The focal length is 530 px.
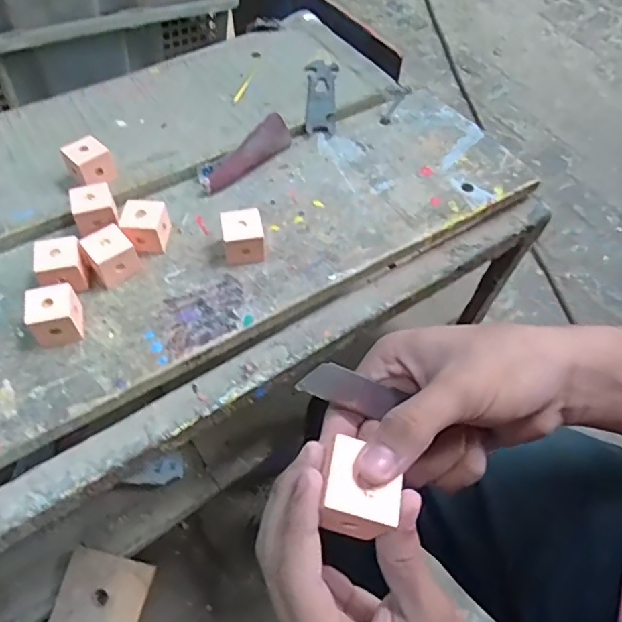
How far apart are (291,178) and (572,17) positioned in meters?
2.219

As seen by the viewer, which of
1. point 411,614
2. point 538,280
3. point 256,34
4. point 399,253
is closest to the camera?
point 411,614

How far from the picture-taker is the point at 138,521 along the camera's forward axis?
61.6 centimetres

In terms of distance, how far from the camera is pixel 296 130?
21.52 inches

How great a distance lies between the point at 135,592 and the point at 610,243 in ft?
4.486

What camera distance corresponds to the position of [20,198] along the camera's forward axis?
47.7 cm

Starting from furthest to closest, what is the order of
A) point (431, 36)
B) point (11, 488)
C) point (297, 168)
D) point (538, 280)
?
point (431, 36), point (538, 280), point (297, 168), point (11, 488)

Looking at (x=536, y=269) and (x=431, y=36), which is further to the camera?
(x=431, y=36)

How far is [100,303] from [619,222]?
1.462 m

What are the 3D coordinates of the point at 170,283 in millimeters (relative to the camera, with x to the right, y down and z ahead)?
(-113, -22, 431)

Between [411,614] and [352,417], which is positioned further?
[352,417]

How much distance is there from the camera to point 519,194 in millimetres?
514

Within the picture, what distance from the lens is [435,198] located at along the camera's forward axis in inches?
19.27

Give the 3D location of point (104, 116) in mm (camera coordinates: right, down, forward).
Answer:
(-211, -198, 546)

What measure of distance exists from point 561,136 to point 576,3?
0.995m

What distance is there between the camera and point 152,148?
0.520m

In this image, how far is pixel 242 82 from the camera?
0.588 m

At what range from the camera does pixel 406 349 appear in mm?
263

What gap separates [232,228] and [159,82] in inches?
10.63

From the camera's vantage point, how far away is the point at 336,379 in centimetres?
26.3

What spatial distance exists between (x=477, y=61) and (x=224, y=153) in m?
1.635

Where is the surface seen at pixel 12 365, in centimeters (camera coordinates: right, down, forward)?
(-21.6, 4.0, 38.8)

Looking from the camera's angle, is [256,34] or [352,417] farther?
[256,34]
